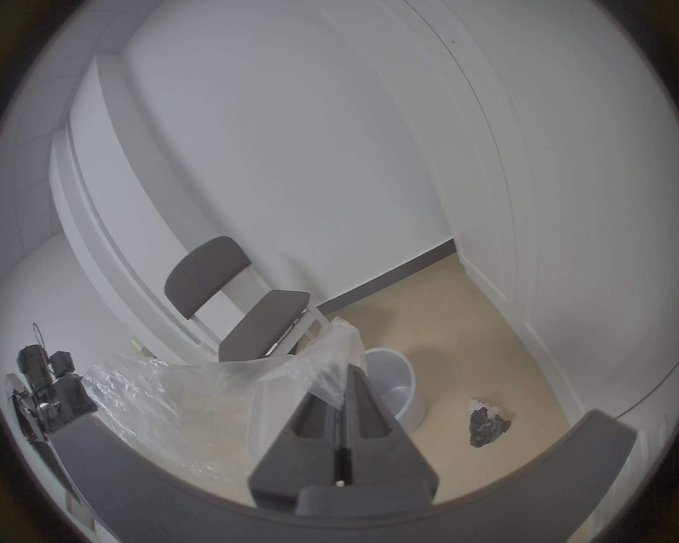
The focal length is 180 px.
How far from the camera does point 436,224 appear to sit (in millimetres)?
889

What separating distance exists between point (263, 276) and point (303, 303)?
659mm

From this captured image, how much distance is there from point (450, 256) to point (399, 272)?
319 mm

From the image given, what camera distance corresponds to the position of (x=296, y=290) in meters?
1.137

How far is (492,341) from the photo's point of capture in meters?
0.495

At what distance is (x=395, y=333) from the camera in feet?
2.593

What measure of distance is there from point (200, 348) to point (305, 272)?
3.222 ft

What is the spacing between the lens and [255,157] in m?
0.755

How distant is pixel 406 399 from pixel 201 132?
151.7 centimetres

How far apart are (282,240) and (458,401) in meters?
1.048

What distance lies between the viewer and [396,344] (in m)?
0.741

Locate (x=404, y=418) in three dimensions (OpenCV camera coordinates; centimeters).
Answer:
(14.9, 33.4, 33.4)

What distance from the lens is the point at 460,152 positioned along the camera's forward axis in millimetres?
337

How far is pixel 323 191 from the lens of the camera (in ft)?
2.746

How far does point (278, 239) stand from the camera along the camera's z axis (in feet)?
3.184

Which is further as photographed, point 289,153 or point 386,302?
point 386,302

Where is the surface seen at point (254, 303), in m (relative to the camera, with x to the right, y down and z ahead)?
(-0.483, 0.179, 0.970)

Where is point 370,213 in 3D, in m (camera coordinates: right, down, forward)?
(0.156, -0.291, 0.883)

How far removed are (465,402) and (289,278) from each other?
1.034 meters

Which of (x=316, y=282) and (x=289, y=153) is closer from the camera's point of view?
(x=289, y=153)

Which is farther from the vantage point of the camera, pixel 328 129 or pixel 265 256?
pixel 265 256
